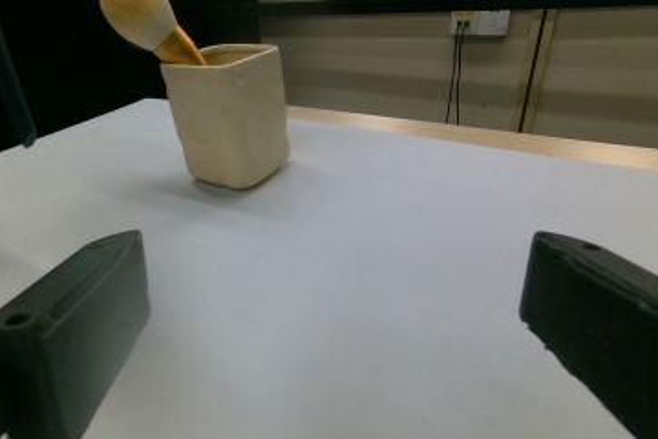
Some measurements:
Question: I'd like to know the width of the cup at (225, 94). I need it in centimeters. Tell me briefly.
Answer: For the cup at (225, 94), the width is 9.5cm.

